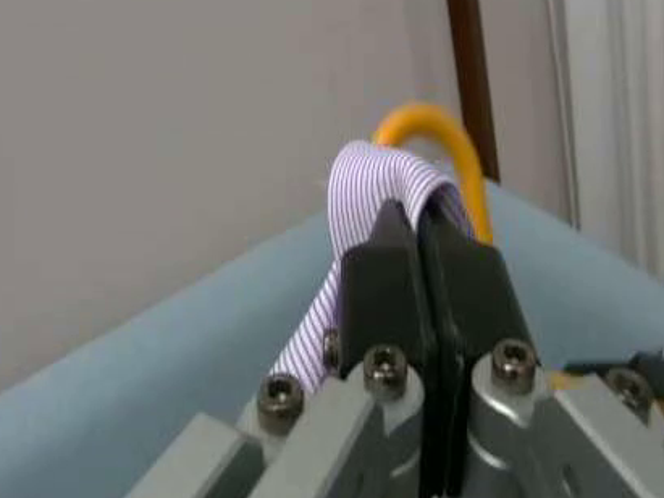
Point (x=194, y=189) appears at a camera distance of 68.1 cm.
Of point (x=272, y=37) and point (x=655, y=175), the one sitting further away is point (x=655, y=175).
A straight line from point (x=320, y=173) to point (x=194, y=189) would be 19.4 cm long.
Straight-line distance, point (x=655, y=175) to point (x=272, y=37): 68.5 cm.
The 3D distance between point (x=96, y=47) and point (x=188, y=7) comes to 11.2 cm.
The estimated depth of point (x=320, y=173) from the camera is 78.8 cm.
